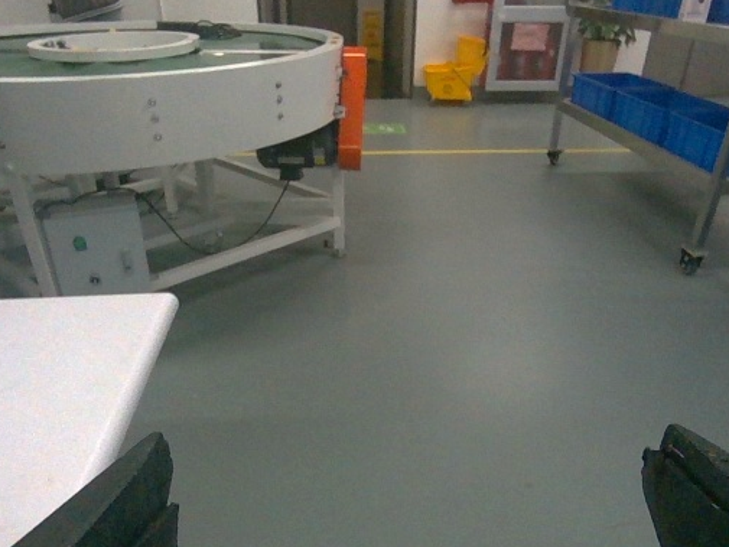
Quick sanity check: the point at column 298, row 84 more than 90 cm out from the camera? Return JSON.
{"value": true}

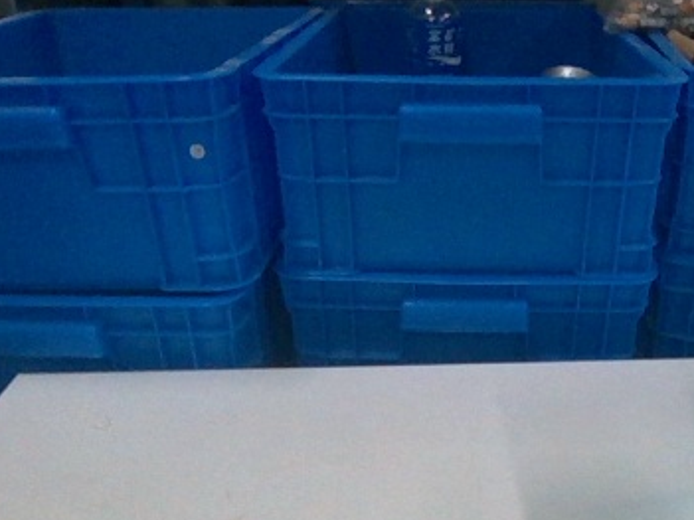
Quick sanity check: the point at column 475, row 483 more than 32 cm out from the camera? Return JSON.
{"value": true}

